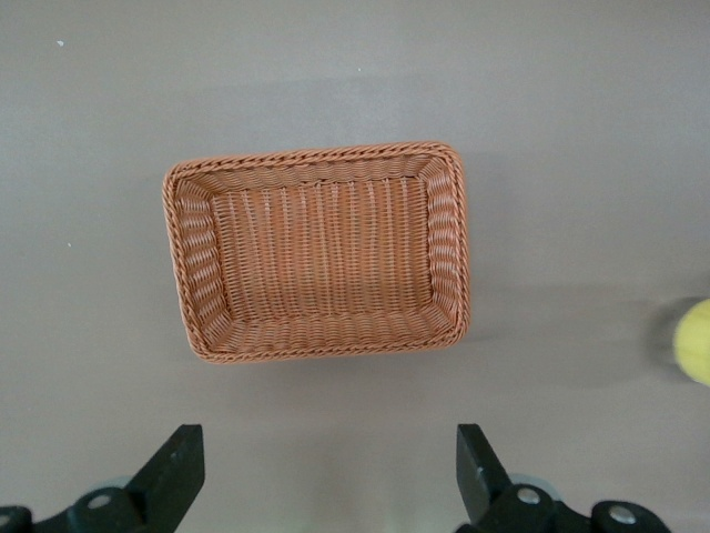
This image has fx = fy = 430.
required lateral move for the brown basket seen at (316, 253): left
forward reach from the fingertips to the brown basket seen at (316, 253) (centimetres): 39.1
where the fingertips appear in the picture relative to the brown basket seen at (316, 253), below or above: below
